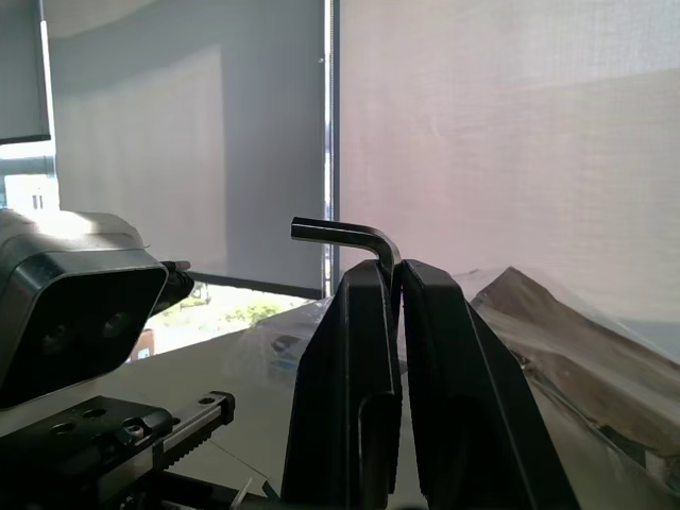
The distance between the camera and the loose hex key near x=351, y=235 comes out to 10.8 centimetres.
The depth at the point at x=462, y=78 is 78.9 centimetres.
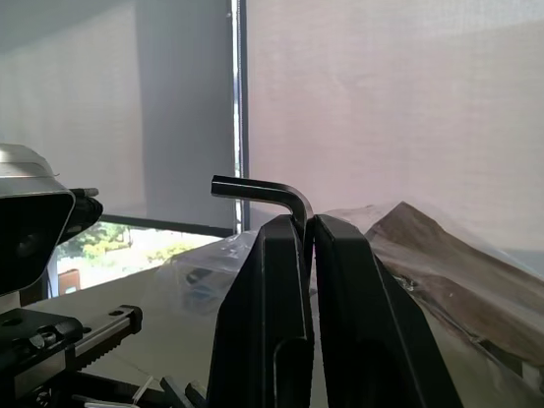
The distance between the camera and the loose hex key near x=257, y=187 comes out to 10.7 centimetres.
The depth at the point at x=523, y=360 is 34.1 centimetres.
